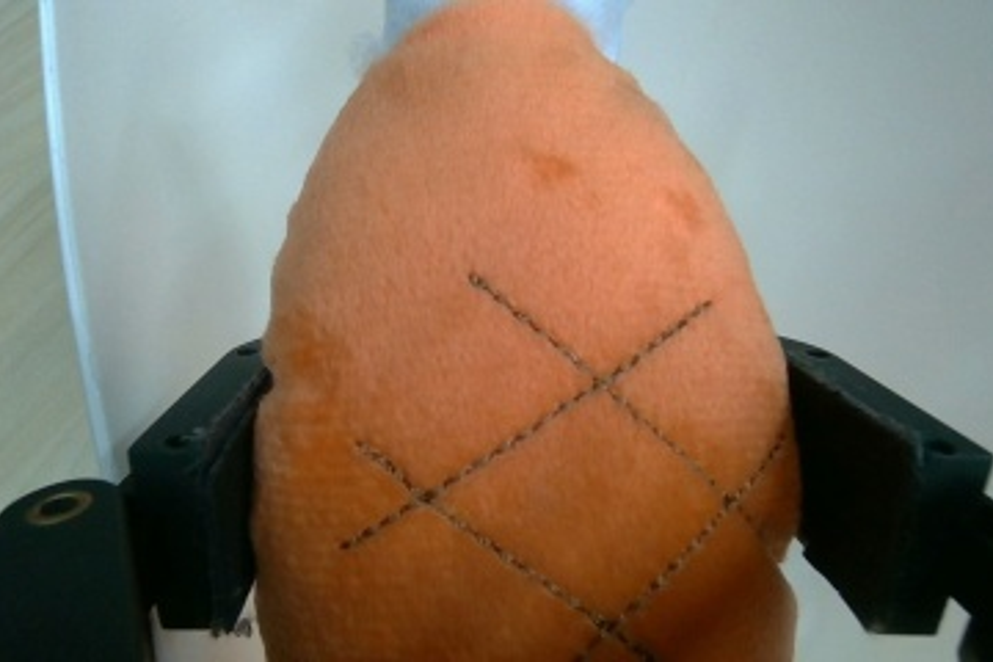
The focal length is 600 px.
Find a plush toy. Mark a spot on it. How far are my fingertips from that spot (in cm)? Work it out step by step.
Where the fingertips would meet: at (520, 371), depth ≈ 11.4 cm
Plush toy: at (528, 503), depth ≈ 6.6 cm
Ahead = object depth − fingertip depth = 6.6 − 11.4 = -4.8 cm
Right of the fingertips ≈ -0.3 cm
Down from the fingertips ≈ 1.1 cm
Distance = √(ahead² + right² + down²) = √((-4.8)² + (-0.3)² + 1.1²) = 4.9 cm
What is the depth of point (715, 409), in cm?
7.0
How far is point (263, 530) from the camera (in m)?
0.071
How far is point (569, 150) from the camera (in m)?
0.072
